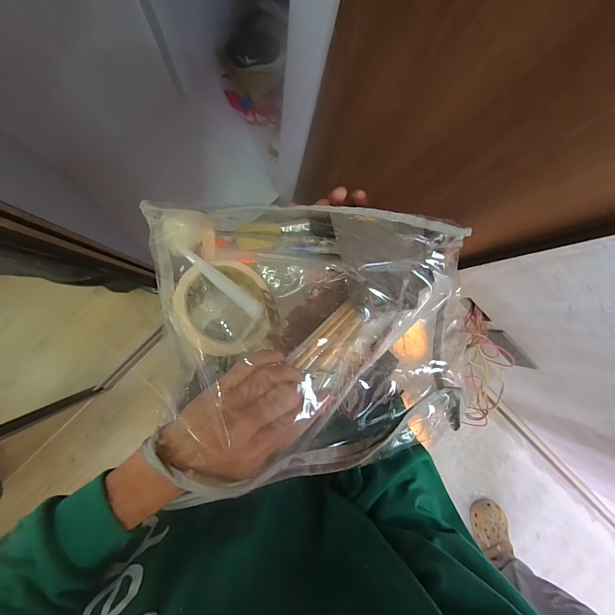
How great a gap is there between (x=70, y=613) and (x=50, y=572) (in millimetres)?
34

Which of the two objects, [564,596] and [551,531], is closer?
[564,596]

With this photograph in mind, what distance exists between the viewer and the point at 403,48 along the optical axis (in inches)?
16.66

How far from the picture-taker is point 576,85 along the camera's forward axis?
1.037 feet

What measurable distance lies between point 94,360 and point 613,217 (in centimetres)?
161.3

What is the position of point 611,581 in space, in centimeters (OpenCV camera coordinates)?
(115.6, 104.4, 119.7)

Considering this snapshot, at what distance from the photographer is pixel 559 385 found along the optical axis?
0.709 meters

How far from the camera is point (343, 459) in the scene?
29.2 centimetres

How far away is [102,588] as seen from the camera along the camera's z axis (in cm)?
25.5

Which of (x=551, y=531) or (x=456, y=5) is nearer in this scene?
(x=456, y=5)

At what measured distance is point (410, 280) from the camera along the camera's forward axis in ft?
1.061

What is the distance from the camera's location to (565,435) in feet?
2.940

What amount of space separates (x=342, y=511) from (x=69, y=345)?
4.616 ft

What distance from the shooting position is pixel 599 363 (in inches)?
21.56

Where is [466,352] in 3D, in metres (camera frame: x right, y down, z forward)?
(0.369, 0.104, 0.737)

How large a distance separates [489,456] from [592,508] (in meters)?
0.455

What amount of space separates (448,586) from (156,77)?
1459 mm

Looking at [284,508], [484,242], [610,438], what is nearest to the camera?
[284,508]

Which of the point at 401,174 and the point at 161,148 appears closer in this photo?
the point at 401,174

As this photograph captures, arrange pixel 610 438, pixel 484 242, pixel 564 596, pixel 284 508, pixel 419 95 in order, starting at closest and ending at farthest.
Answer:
pixel 284 508
pixel 419 95
pixel 484 242
pixel 610 438
pixel 564 596

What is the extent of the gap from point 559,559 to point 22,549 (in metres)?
1.596

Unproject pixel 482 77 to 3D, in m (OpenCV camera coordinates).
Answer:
(0.206, -0.270, 0.380)

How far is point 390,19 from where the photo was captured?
40.6cm
